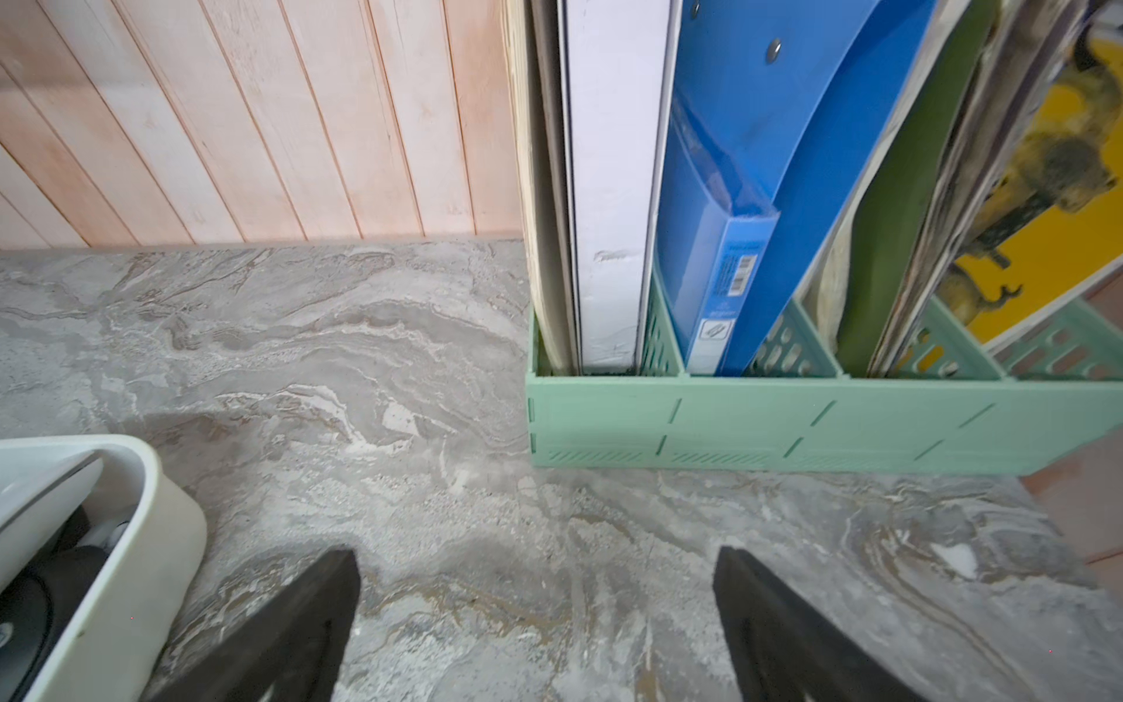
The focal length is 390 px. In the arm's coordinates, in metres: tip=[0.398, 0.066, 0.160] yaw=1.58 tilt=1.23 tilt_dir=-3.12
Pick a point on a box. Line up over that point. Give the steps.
Box: pixel (151, 518)
Spot straight below the gripper: (554, 667)
Gap right in the picture ~ -0.201 m
Gap up in the picture ~ 0.048 m
Picture right, in the arm's axes = (cos(yaw), sin(yaw)) = (cos(1.58), sin(1.58)) = (-0.009, 1.000)
Picture up, in the arm's axes = (-sin(yaw), cos(yaw)) = (-1.000, -0.009)
Move = gap right * picture right + gap up * picture up = -0.201 * (-0.009, 1.000) + 0.048 * (-1.000, -0.009) = (-0.046, -0.201) m
New position = tip + move = (0.398, 0.066) + (-0.046, -0.201) = (0.352, -0.135) m
Length of the move = sqrt((-0.046)**2 + (-0.201)**2) = 0.206 m
Lined up to begin with (within 0.02 m)? 0.206 >= 0.02, so no
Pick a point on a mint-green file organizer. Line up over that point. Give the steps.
Mint-green file organizer: pixel (790, 425)
Spot straight below the gripper: (554, 667)
Gap right in the picture ~ 0.139 m
Gap up in the picture ~ 0.098 m
Picture right, in the arm's axes = (cos(yaw), sin(yaw)) = (cos(1.58), sin(1.58)) = (-0.009, 1.000)
Picture up, in the arm's axes = (-sin(yaw), cos(yaw)) = (-1.000, -0.009)
Move = gap right * picture right + gap up * picture up = 0.139 * (-0.009, 1.000) + 0.098 * (-1.000, -0.009) = (-0.099, 0.138) m
New position = tip + move = (0.398, 0.066) + (-0.099, 0.138) = (0.299, 0.204) m
Length of the move = sqrt((-0.099)**2 + 0.138**2) = 0.170 m
Lined up to begin with (within 0.02 m)? 0.170 >= 0.02, so no
